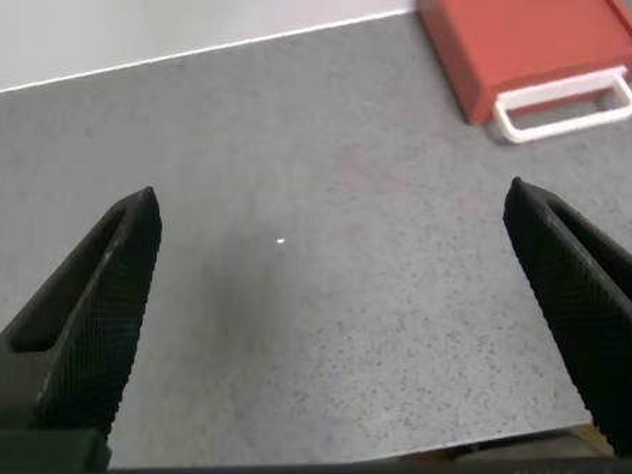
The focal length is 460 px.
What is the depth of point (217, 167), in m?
0.581
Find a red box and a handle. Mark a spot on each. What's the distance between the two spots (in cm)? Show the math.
Red box: at (531, 24), depth ≈ 52.5 cm
Handle: at (594, 81), depth ≈ 51.4 cm
Offset across the image ≈ 9.6 cm
Depth offset = 52.5 - 51.4 = 1.1 cm
Straight-line distance = sqrt(offset across the image^2 + depth offset^2) = sqrt(9.6^2 + 1.1^2) = 9.7 cm
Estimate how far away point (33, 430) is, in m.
0.062
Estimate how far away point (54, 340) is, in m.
0.077
